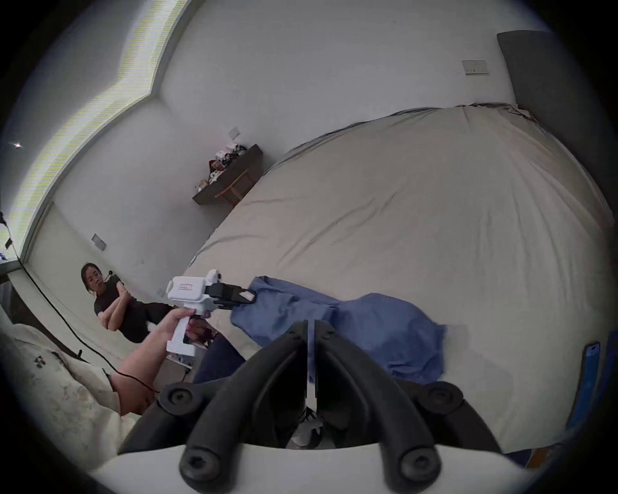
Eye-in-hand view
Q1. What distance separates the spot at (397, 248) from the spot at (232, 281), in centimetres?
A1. Roughly 56 centimetres.

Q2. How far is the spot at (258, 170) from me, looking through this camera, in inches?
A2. I'd say 72 inches.

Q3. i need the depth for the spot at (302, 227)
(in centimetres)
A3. 61 centimetres.

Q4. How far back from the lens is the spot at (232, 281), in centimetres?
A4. 64 centimetres from the camera.

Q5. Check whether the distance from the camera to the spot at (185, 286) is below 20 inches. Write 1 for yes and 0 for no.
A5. 1

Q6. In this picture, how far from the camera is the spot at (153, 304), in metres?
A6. Roughly 0.98 metres from the viewpoint.

